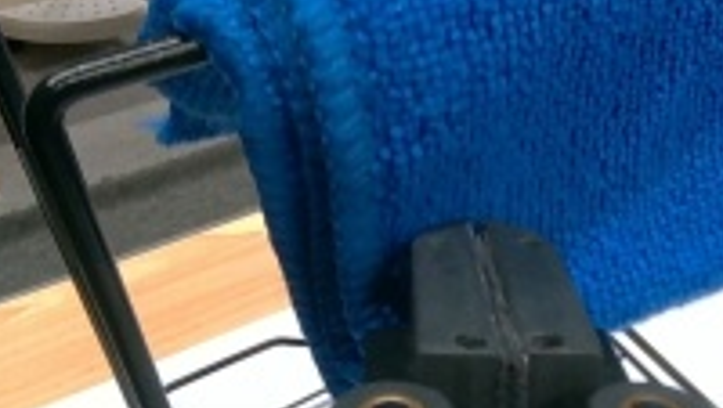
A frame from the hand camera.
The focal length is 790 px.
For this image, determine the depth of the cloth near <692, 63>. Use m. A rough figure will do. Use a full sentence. From the viewpoint of this photo, the cloth near <692, 63> is 0.13 m away.
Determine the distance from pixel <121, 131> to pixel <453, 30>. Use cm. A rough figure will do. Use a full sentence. The distance of pixel <121, 131> from pixel <453, 30> is about 156 cm.
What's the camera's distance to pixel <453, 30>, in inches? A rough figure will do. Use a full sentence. The distance from the camera to pixel <453, 30> is 4 in.
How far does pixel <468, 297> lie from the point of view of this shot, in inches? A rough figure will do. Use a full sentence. Pixel <468, 297> lies at roughly 3 in from the camera.
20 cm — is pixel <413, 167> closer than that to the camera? yes
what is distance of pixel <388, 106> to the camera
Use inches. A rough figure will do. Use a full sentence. The range from the camera to pixel <388, 106> is 4 in.
